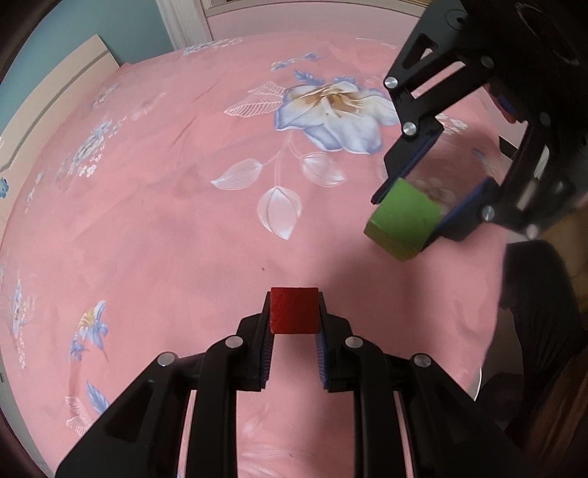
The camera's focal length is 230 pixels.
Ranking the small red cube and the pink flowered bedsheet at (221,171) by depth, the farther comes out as the pink flowered bedsheet.
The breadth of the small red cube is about 2.0 cm.
